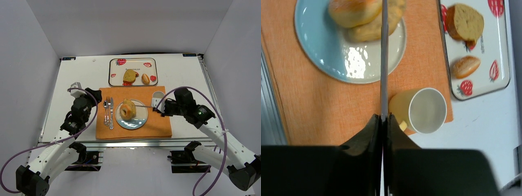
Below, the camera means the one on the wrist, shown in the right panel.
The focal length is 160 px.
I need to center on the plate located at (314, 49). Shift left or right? Left
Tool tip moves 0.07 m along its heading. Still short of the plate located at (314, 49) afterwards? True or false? True
